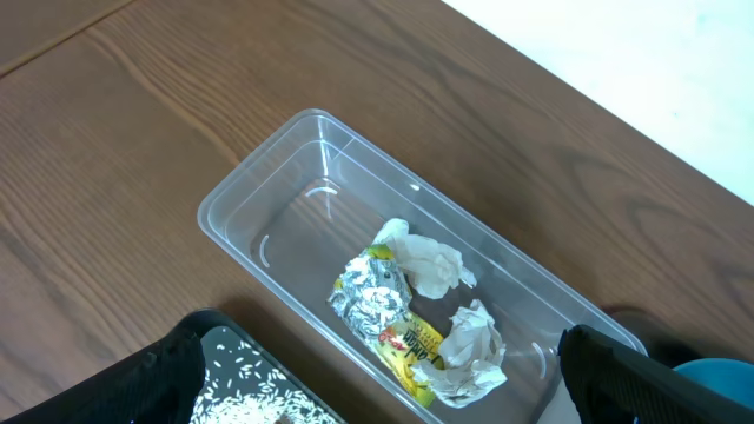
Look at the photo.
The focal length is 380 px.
I'm trying to figure out where the crinkled foil wrapper is compared to the tips of the gripper fingers. Can you give me x, y, z in centimeters? The axes follow the camera: x forward, y left, z up.
Answer: (22.0, 0.7, -3.7)
What is the position of the paper wad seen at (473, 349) in centimeters, measured from the camera along the axes x forward, y left, z up?
Answer: (31.8, -7.7, -11.4)
